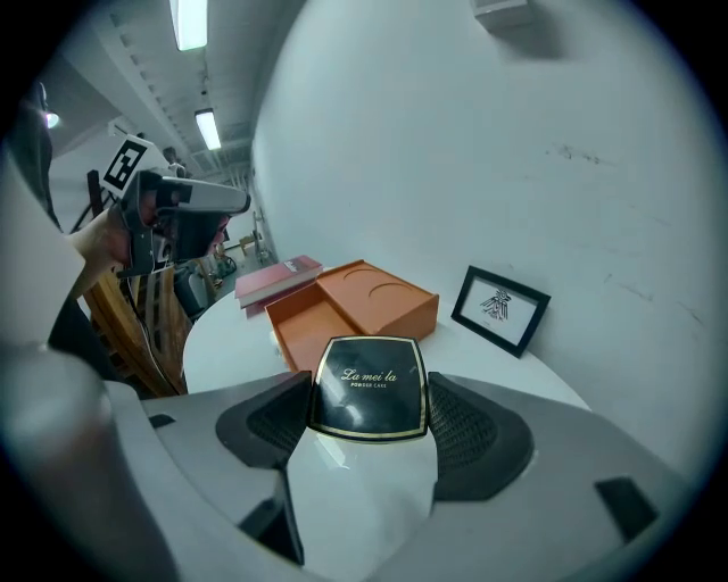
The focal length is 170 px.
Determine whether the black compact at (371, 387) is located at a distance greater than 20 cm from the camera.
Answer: no
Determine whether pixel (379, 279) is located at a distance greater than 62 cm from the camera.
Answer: no
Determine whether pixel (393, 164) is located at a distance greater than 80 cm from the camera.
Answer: no
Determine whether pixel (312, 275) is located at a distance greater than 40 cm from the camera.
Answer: yes
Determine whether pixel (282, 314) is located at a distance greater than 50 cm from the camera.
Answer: no
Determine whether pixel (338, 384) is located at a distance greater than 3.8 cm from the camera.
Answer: yes
